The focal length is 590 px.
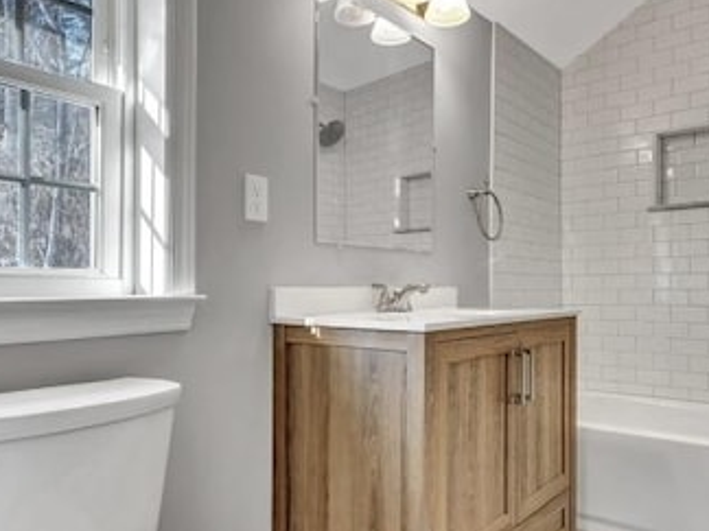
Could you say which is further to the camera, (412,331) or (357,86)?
(357,86)

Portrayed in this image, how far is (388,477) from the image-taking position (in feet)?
4.34

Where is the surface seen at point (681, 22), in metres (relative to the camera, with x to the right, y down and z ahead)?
(1.58, -1.15, 2.87)

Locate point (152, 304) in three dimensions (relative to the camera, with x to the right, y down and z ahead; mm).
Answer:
(-449, 93, 1320)

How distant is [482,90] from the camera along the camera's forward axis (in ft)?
8.35

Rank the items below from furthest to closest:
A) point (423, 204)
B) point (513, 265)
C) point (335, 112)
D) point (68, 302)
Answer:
point (513, 265), point (423, 204), point (335, 112), point (68, 302)

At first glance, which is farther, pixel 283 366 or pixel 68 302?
pixel 283 366

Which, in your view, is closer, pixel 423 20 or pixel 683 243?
pixel 423 20

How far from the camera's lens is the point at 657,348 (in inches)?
112

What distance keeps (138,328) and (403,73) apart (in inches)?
52.0

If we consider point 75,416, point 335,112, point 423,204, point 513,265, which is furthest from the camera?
point 513,265

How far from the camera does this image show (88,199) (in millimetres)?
1411

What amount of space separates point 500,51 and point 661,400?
184cm

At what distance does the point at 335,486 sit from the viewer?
1.44 metres

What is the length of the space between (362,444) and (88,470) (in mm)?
615

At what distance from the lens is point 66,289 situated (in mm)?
1325

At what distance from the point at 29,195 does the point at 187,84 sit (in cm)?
43

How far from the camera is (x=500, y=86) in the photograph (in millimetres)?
2661

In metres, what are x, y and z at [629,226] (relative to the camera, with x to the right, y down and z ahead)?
(1.40, -0.19, 2.96)

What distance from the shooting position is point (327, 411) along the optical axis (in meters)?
1.47

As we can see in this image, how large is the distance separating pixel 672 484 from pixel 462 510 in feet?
3.71

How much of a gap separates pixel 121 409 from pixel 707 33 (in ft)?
9.90

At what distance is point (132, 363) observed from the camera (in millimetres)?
1310
